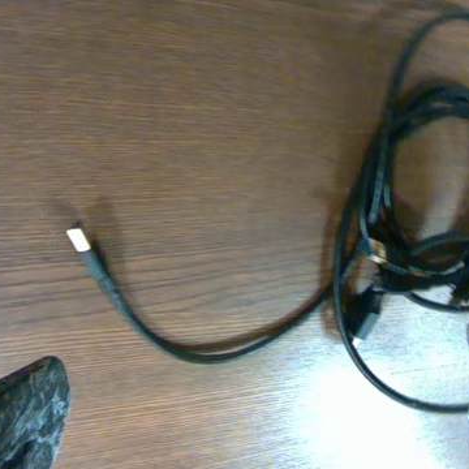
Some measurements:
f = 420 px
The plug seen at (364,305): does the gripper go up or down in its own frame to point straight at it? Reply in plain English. Shift down.
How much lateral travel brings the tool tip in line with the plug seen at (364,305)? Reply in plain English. From here, 5.6 centimetres to the right.
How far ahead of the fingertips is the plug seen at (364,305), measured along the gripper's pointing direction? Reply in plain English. The plug seen at (364,305) is 16.2 centimetres ahead.
